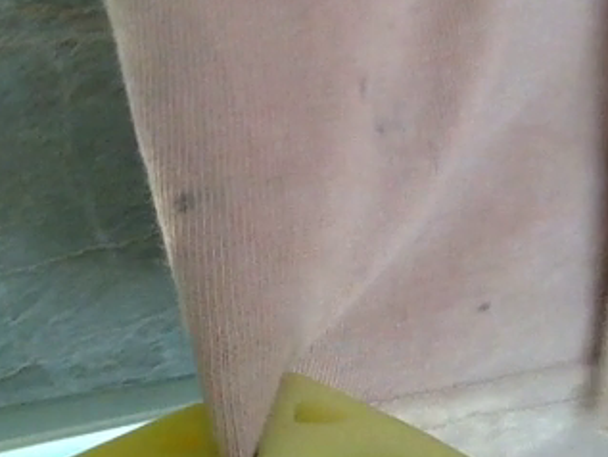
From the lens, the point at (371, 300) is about 6 in away.
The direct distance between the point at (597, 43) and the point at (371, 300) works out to 3 in.
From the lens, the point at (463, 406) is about 8 in away.
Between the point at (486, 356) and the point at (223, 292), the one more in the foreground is the point at (223, 292).
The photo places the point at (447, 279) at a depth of 7 in.
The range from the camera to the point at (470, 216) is 7 in.
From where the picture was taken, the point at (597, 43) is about 7 in away.
